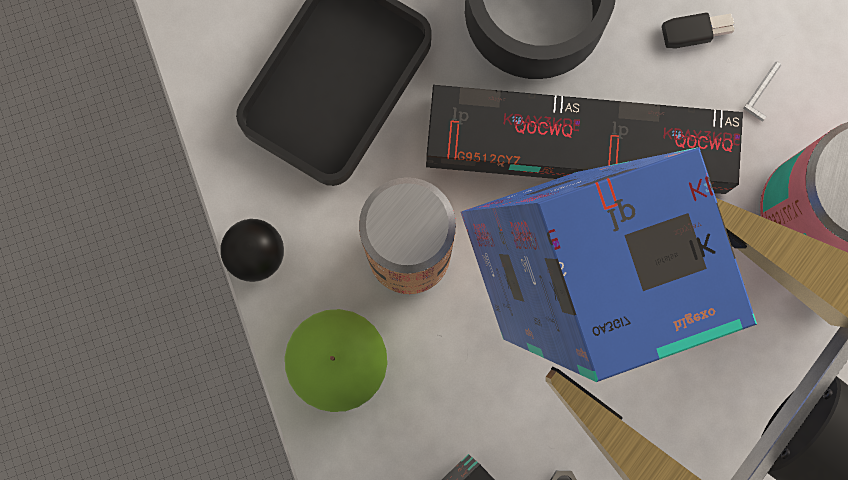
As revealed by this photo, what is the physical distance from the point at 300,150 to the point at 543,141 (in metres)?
0.158

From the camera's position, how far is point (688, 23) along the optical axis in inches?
33.45

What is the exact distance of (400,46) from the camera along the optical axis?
85.6 cm

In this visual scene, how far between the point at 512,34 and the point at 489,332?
19.7cm

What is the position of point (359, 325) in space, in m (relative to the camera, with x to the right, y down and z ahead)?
(-0.039, 0.052, 0.788)

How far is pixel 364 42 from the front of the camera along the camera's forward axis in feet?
2.810

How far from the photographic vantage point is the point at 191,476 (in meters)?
1.681

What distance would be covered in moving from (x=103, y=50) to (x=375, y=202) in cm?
114.4

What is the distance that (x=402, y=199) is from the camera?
2.330 ft

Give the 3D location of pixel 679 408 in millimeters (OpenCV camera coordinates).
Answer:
(162, 107, 829)

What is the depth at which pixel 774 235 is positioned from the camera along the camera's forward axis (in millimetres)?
602

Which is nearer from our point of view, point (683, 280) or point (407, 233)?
point (683, 280)

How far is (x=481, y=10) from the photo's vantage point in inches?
32.01

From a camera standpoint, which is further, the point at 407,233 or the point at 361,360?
the point at 361,360

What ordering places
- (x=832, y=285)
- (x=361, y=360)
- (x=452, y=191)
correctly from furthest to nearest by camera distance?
(x=452, y=191)
(x=361, y=360)
(x=832, y=285)

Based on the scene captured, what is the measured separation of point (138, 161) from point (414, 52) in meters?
0.955

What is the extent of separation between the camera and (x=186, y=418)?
1.690 metres
